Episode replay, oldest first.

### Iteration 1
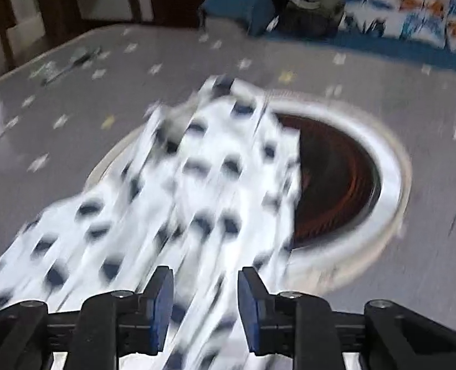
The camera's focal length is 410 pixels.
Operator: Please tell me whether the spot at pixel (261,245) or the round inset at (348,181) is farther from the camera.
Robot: the round inset at (348,181)
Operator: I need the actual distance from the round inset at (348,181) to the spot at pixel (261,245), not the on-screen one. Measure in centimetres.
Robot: approx. 12.2 cm
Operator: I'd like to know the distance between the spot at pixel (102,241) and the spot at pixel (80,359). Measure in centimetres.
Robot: approx. 26.9 cm

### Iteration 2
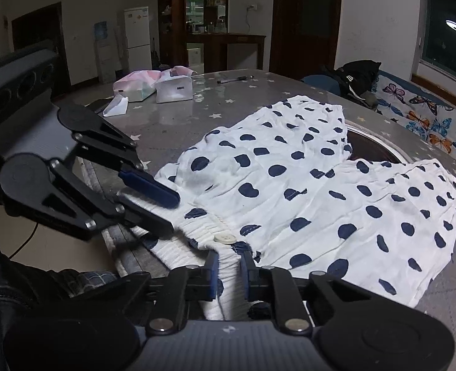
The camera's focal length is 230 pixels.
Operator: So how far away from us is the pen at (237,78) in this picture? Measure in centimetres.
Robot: approx. 68.0 cm
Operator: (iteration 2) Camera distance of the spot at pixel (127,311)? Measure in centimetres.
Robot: approx. 5.9 cm
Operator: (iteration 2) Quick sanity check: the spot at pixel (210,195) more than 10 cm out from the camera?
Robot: yes
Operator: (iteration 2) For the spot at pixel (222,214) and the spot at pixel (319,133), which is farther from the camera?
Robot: the spot at pixel (319,133)
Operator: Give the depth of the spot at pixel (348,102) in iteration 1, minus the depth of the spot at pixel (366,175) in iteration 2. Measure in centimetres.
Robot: 21.6 cm
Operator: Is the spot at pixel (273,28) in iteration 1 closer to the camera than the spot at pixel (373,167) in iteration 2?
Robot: no
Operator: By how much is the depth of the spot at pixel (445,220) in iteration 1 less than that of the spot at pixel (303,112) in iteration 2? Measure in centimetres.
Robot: 11.3 cm
